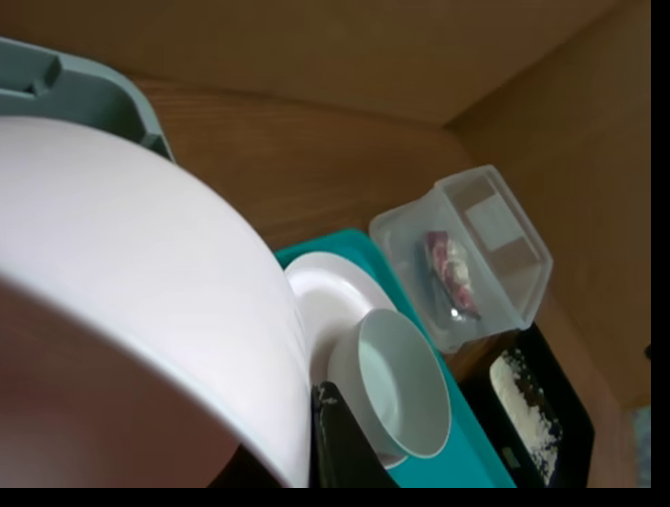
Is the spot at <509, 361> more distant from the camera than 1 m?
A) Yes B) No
B
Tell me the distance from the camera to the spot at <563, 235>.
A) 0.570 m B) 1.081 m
B
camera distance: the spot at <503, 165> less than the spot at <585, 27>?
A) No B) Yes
A
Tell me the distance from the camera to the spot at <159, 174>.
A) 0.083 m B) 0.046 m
A
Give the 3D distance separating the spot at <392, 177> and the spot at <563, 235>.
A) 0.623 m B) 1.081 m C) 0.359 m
A
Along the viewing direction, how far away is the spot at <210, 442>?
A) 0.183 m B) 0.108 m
B
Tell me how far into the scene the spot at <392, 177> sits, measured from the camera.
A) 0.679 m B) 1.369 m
A
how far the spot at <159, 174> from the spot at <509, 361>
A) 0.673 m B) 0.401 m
A
